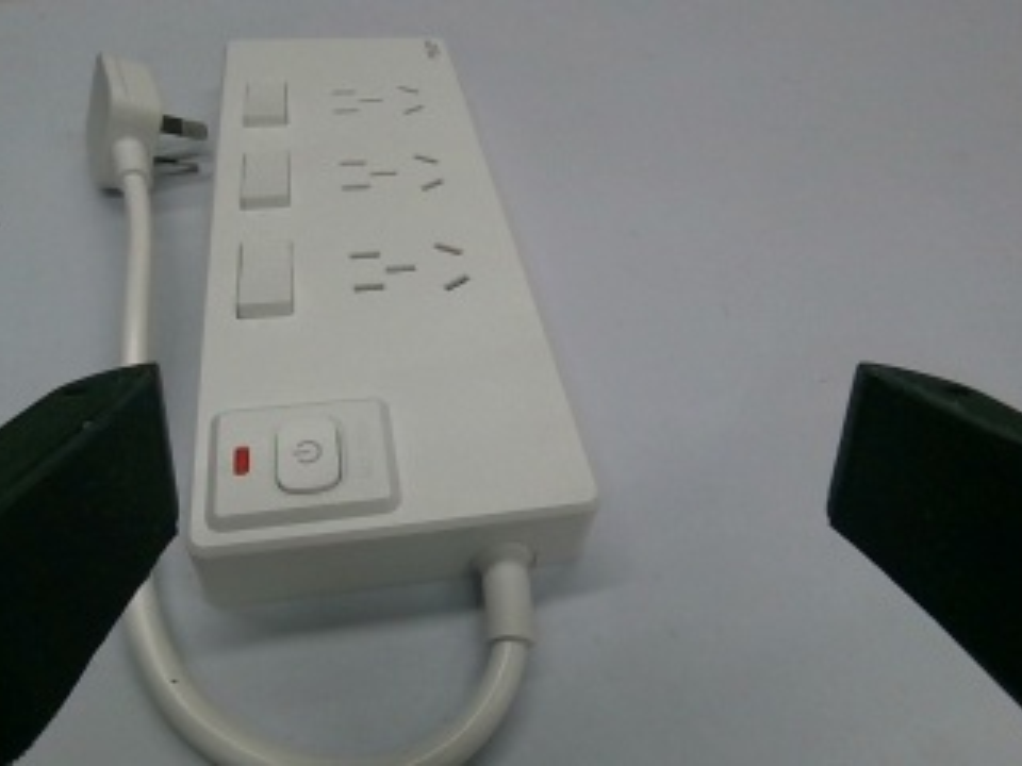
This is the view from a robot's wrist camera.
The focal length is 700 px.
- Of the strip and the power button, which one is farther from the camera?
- The strip.
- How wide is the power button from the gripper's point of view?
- 0.5 inches.
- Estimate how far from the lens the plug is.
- 8.4 inches.
